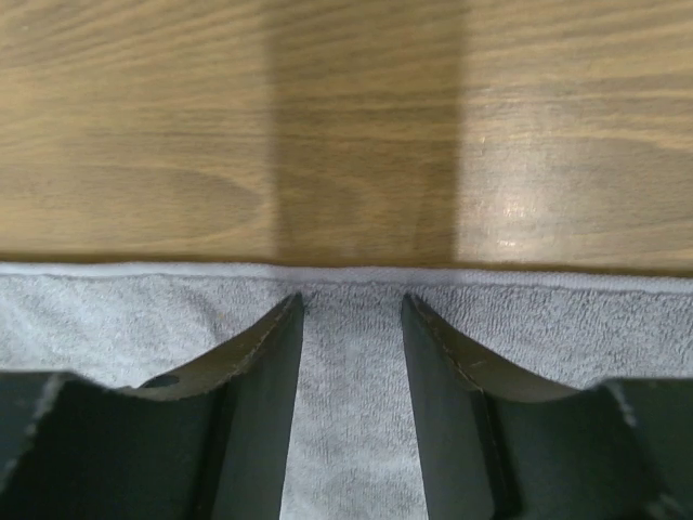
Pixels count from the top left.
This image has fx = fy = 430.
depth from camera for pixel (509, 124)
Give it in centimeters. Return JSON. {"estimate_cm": 11.6}
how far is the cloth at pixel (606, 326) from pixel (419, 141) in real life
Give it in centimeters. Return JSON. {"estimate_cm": 8.4}
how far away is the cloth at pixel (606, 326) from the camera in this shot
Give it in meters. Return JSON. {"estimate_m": 0.135}
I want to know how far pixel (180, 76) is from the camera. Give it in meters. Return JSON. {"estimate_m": 0.125}
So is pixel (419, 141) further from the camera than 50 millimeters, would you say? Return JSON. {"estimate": true}
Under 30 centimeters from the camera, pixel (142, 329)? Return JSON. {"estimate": true}
